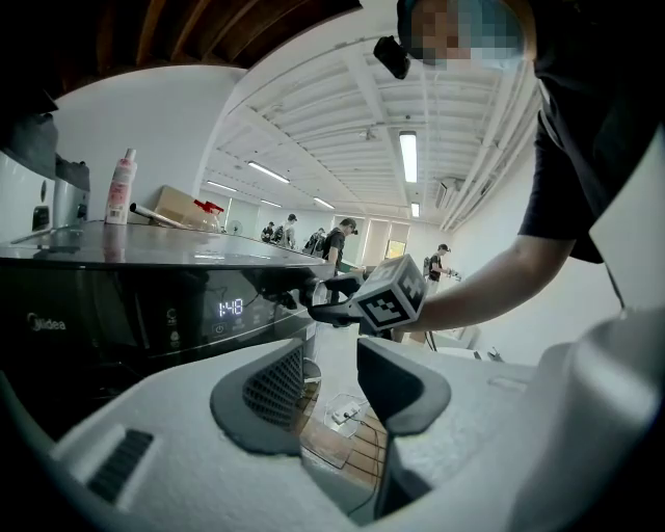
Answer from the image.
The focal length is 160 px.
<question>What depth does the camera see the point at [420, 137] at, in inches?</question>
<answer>Close to 64.3 in.</answer>
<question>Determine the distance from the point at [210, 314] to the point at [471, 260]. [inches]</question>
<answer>It's about 143.7 in.</answer>
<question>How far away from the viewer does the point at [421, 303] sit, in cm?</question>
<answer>The camera is 19.6 cm from the point at [421, 303].</answer>
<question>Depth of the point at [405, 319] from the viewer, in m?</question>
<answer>About 0.188 m from the camera.</answer>
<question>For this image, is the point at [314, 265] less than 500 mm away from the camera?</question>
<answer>Yep.</answer>
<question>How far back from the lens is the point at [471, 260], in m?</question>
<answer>2.476 m.</answer>
